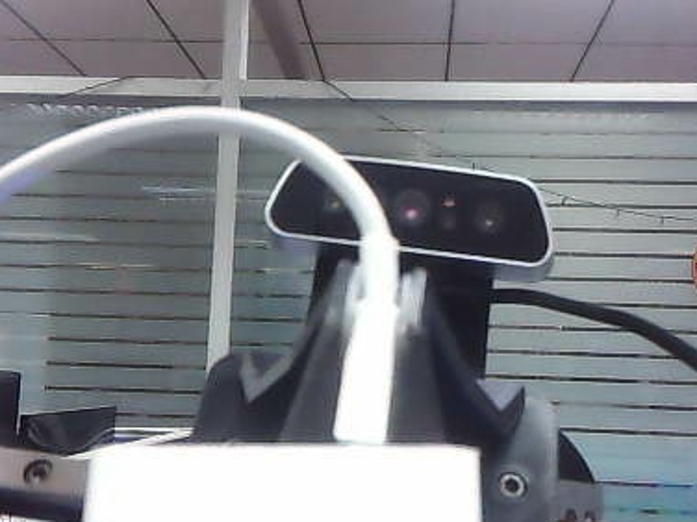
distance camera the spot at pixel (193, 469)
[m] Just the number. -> 0.09
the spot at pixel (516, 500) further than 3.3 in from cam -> yes
